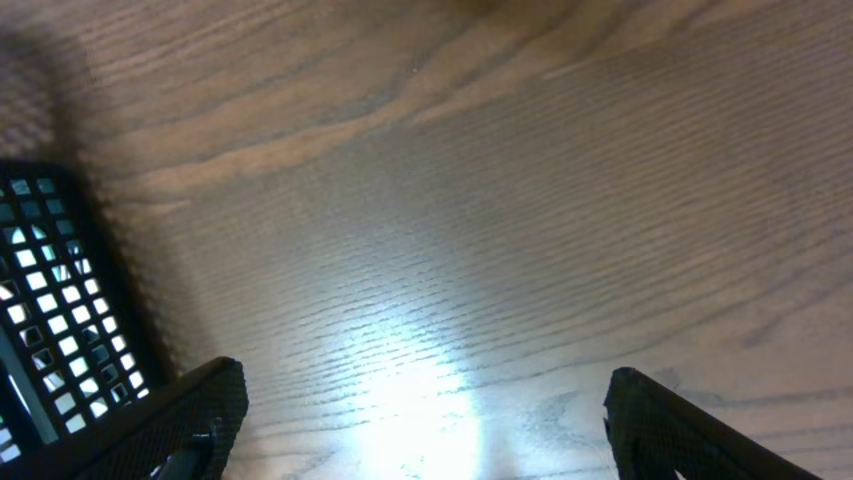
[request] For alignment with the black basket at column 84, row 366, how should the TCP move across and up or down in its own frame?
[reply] left by 17.9 cm / down by 8.4 cm
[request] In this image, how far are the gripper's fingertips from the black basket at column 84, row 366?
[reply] 22.4 cm
